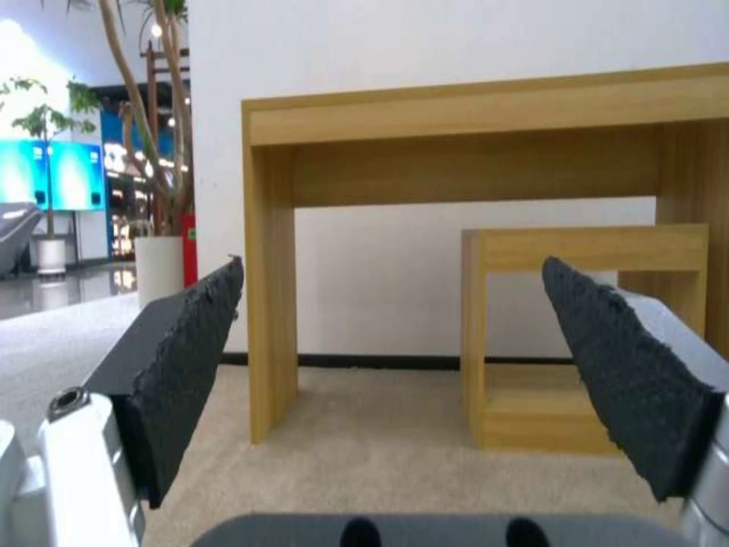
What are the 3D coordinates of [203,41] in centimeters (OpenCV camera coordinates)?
(-72.7, -78.3, 164.7)

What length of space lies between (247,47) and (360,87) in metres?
0.525

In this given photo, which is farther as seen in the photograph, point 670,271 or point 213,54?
point 213,54

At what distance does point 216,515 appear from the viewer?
2.640ft

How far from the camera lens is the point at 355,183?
52.65 inches

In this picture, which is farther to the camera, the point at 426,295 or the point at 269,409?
the point at 426,295

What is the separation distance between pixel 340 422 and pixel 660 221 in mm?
1156

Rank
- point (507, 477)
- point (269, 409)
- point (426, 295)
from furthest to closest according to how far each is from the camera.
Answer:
1. point (426, 295)
2. point (269, 409)
3. point (507, 477)

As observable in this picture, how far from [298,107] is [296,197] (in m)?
0.395

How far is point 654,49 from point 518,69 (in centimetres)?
51.9

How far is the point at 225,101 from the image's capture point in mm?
1654

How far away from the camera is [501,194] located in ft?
4.188

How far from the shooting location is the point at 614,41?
1.439 m

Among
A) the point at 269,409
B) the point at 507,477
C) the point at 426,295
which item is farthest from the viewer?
the point at 426,295

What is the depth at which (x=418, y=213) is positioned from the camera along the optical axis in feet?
5.216

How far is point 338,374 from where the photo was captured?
157.3 cm

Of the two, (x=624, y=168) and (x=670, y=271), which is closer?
(x=670, y=271)

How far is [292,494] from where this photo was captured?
2.845 feet

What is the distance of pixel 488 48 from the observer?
1500 millimetres

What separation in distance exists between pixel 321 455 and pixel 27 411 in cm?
112.2

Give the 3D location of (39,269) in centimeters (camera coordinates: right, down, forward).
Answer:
(-479.8, -4.5, 539.7)

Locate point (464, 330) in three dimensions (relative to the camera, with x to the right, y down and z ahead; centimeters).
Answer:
(33.9, 14.7, 125.4)

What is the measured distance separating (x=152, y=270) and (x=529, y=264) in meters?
1.783
